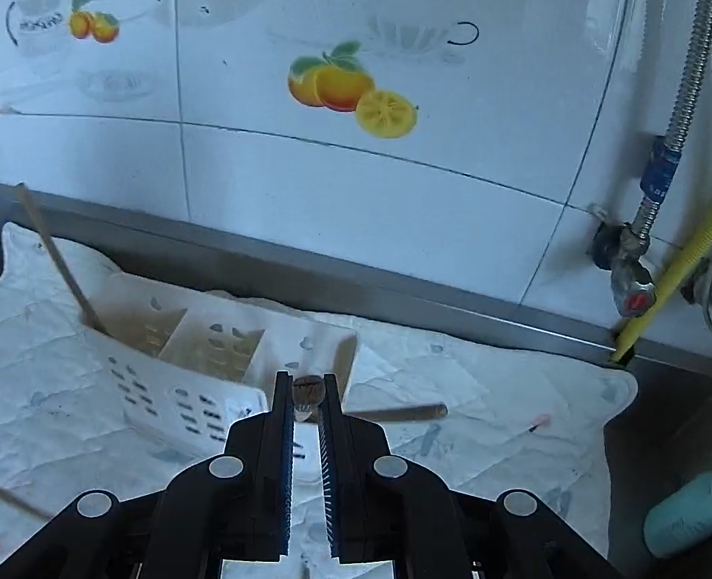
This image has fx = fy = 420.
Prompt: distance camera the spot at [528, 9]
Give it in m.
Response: About 0.221 metres

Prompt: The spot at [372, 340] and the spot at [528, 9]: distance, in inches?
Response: About 12.1 inches

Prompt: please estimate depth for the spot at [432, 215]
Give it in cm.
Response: About 34.2 centimetres

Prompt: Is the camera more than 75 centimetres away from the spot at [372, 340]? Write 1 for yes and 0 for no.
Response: 0

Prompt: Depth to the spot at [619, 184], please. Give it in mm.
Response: About 283 millimetres

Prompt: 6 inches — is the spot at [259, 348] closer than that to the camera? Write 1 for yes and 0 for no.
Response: 0

